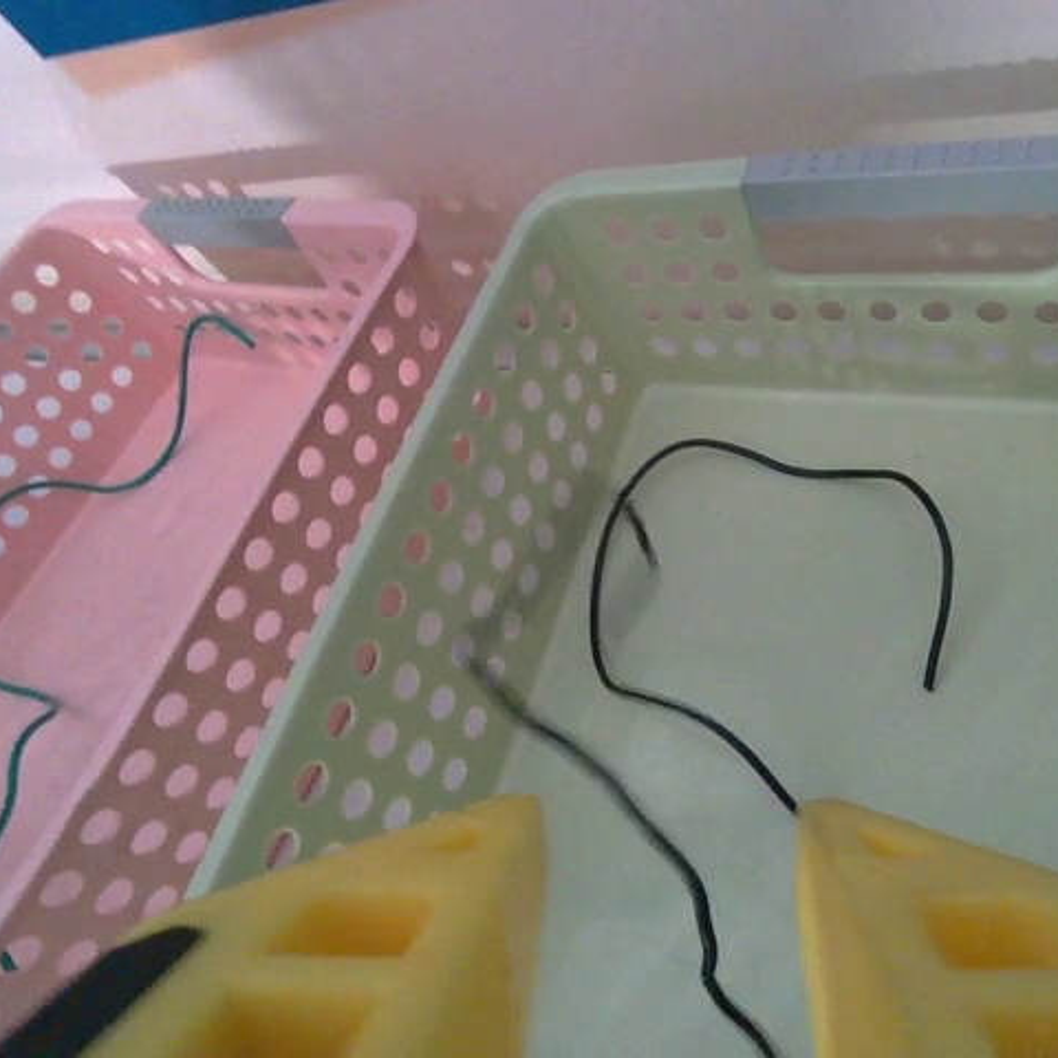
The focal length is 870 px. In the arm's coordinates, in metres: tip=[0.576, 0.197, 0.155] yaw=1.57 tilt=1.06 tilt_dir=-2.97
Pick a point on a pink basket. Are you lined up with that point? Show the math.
Pink basket: at (289, 439)
Spot straight below the gripper: (836, 967)
Offset right in the image ≈ -0.121 m
Offset up in the image ≈ 0.122 m
Image right, in the arm's axes = (cos(yaw), sin(yaw)) = (cos(1.57), sin(1.57)) = (0.001, 1.000)
Image up, in the arm's axes = (-sin(yaw), cos(yaw)) = (-1.000, 0.001)
Move = offset right × image right + offset up × image up = -0.121 × (0.001, 1.000) + 0.122 × (-1.000, 0.001) = (-0.122, -0.121) m
Target = tip + move = (0.576, 0.197) + (-0.122, -0.121) = (0.454, 0.076) m
Length of the move = √((-0.122)² + (-0.121)²) = 0.172 m
Lined up (within 0.02 m)? 0.172 ≥ 0.02, so no
